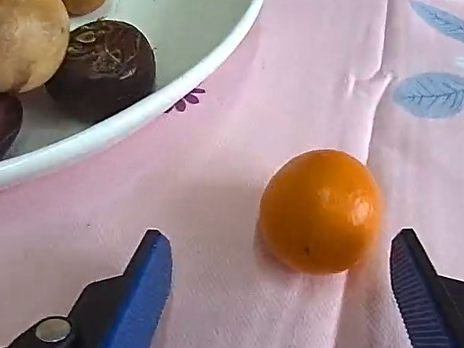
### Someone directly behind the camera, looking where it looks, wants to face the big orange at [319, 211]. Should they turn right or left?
right

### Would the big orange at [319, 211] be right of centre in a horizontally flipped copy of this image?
no

